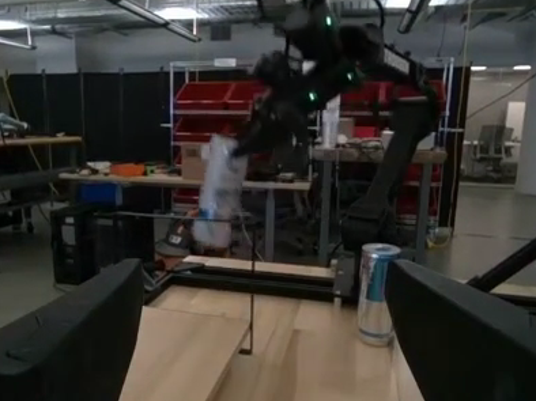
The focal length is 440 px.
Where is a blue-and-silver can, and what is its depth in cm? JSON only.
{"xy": [377, 252], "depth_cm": 59.6}
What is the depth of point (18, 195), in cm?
394.4
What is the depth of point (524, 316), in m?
0.08
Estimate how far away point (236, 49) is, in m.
4.94
